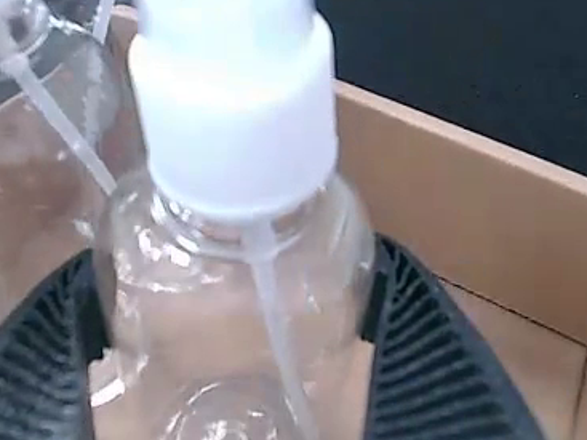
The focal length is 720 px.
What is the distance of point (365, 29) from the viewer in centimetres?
27.1

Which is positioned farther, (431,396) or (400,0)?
(400,0)

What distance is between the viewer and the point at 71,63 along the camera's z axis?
0.368 ft

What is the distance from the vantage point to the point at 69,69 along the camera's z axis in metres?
0.11

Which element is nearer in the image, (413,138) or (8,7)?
(8,7)

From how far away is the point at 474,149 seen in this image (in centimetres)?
16.8

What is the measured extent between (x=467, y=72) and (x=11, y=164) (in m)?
0.19

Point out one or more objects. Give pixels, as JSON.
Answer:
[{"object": "spray-topped bottle", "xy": [232, 200]}]

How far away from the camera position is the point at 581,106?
9.98 inches

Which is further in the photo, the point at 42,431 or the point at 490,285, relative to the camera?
the point at 490,285

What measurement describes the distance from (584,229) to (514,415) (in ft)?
0.28

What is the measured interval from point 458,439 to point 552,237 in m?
0.10

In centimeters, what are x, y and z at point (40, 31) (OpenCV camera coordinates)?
(-3.8, -2.8, 10.5)

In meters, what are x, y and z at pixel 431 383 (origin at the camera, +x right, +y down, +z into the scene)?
(0.018, 0.021, 0.099)

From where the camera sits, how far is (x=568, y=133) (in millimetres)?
246

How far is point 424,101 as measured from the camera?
9.89 inches

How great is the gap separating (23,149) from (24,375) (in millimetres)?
35

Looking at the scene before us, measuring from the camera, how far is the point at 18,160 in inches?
4.37
